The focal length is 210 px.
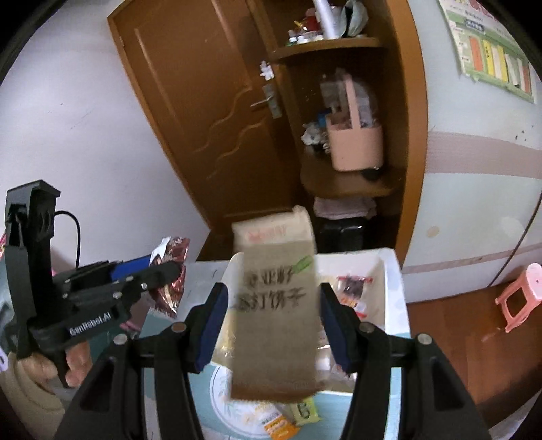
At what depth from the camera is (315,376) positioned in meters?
0.08

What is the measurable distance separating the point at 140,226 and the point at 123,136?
55.0 cm

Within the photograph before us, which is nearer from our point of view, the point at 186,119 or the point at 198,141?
the point at 186,119

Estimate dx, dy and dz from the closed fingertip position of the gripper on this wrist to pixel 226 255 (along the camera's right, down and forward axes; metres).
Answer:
(-0.341, 0.132, 1.414)

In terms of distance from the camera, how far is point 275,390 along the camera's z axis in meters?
0.07

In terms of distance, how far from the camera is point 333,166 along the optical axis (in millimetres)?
647

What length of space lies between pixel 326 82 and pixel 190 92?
0.85 metres

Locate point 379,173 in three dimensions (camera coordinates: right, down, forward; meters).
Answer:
(0.338, -0.186, 0.568)

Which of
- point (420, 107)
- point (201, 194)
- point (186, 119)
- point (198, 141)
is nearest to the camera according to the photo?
point (420, 107)

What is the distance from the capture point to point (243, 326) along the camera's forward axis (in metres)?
0.10

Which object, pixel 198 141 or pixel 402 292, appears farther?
pixel 198 141

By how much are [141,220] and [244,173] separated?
70.0 cm

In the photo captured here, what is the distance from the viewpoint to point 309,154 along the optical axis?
2.612 ft

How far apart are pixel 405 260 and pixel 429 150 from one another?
432 mm

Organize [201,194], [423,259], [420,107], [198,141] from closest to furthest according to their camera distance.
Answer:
1. [420,107]
2. [423,259]
3. [198,141]
4. [201,194]

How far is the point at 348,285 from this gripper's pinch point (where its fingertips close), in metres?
0.30

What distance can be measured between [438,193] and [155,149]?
57.66 inches

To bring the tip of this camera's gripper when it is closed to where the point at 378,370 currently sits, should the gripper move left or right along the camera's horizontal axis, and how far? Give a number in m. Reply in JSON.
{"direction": "right", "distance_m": 0.032}

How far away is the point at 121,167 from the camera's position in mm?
888

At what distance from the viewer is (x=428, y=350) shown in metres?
0.05

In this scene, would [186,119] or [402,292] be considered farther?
[186,119]

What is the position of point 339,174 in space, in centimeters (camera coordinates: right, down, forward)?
(22.1, -19.1, 63.4)

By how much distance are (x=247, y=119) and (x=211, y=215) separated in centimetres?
82.9

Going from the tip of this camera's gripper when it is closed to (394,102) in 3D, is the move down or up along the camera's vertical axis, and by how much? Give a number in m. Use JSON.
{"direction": "up", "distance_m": 0.339}

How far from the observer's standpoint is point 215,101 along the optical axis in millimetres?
937

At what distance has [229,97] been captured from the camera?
2.996 ft

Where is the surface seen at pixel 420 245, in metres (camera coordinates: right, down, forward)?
(0.514, 0.044, 0.583)
